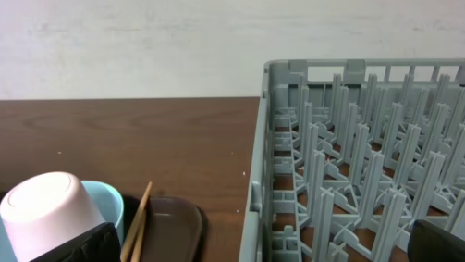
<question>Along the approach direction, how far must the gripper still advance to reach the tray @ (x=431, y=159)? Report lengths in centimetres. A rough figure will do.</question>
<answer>about 17 centimetres</answer>
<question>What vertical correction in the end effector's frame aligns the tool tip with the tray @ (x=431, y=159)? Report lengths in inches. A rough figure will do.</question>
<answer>2 inches down</answer>
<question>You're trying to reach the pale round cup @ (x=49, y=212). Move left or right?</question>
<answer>left</answer>
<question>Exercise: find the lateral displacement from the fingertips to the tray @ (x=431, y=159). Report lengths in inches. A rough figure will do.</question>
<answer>6 inches right</answer>
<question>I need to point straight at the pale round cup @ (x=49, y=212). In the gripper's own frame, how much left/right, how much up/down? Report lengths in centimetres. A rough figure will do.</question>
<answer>16 centimetres left, 7 centimetres down</answer>
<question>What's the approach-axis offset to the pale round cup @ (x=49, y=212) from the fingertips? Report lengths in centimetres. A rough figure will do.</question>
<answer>about 11 centimetres</answer>
